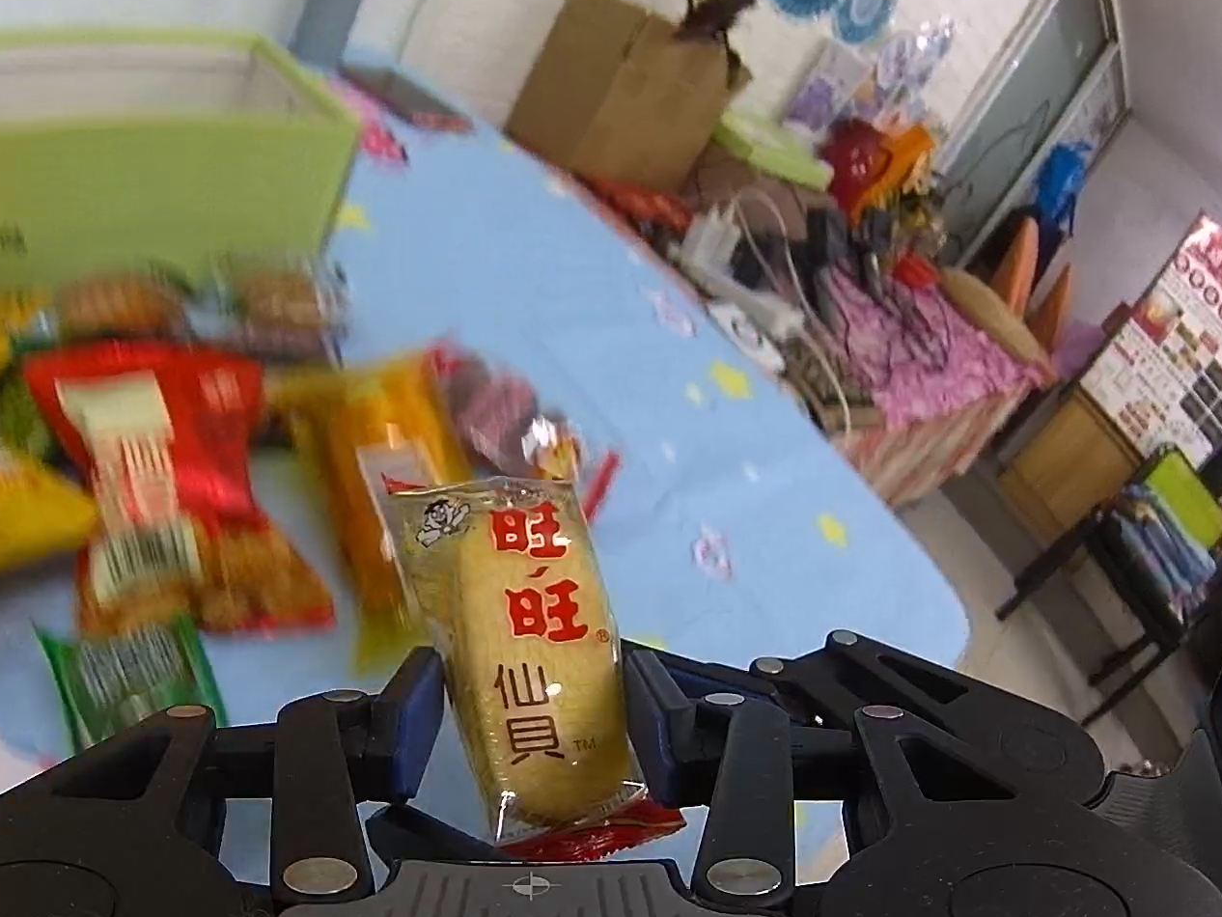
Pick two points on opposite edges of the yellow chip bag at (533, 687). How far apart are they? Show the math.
Real span ≈ 7.6 cm
Edges: (475, 481), (572, 826)
Span in the image = √((572 − 475)² + (826 − 481)²) = 358 px
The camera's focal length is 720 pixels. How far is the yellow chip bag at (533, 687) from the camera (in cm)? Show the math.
Depth = focal length × real span ÷ span in the image = 720 × 7.6 ÷ 358 = 15.3 cm
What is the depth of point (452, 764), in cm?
20.9
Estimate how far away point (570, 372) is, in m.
0.40
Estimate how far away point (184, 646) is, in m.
0.18
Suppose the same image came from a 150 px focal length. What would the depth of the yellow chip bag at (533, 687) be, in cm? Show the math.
Depth = focal length × real span ÷ span in the image = 150 × 7.6 ÷ 358 = 3.2 cm
